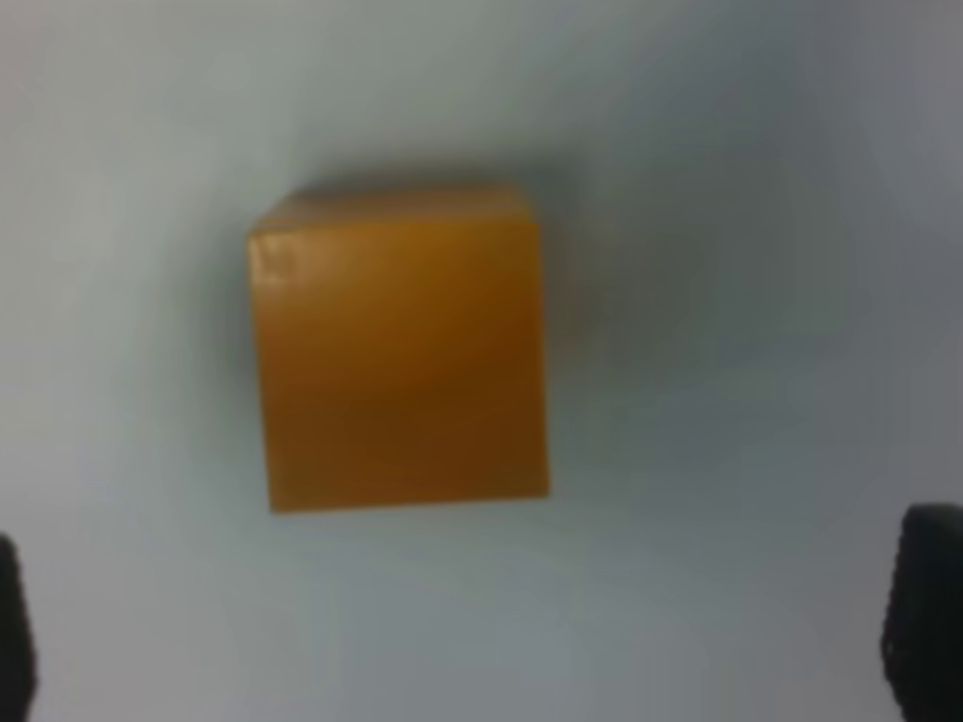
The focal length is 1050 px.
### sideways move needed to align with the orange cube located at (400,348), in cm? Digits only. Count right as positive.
-0.3

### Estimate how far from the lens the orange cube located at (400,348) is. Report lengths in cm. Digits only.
14.2

